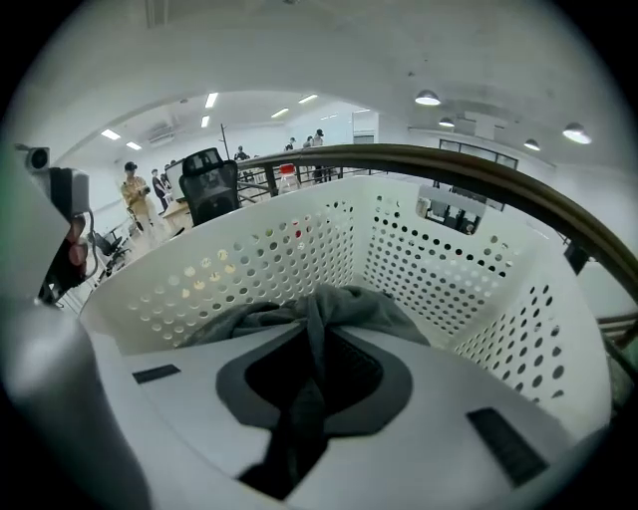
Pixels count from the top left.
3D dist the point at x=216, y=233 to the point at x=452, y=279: 260 mm
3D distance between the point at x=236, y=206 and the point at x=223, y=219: 1208 mm
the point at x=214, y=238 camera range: 105 mm
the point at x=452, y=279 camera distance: 153 mm
